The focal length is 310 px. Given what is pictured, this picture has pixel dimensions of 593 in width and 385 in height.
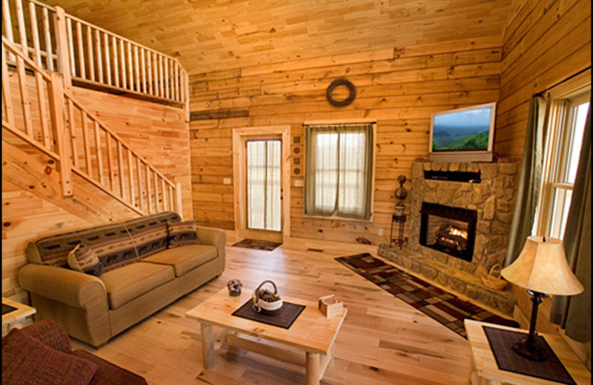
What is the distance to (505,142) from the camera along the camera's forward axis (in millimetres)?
3725

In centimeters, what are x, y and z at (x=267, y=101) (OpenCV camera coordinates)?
(-51, -158, 537)

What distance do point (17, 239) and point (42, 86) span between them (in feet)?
4.68

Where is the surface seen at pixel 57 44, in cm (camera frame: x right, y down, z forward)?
(-300, -187, 387)

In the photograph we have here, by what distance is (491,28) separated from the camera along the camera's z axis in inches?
156

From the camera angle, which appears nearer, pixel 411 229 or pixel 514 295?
pixel 514 295

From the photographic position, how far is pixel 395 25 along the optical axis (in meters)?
4.17

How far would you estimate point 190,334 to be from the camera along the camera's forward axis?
2.86 meters

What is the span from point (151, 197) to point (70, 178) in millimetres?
1808

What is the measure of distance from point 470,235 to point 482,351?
2.11 m

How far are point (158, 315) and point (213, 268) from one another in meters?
0.87

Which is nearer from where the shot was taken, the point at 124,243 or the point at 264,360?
the point at 264,360

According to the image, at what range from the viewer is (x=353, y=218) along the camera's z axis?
197 inches

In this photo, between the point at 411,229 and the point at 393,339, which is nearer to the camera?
the point at 393,339

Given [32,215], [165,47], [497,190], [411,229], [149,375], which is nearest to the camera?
[149,375]

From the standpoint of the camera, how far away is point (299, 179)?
534 cm

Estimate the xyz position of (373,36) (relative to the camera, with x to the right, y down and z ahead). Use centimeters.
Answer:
(111, -223, 440)

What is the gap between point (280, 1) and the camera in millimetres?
4137

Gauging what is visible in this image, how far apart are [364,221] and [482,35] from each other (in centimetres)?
305

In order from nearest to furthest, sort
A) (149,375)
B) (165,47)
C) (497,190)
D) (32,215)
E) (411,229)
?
(149,375), (32,215), (497,190), (411,229), (165,47)

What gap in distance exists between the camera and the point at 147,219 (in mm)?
3883

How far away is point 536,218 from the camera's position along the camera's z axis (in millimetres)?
2846

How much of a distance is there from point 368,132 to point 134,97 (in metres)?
4.26
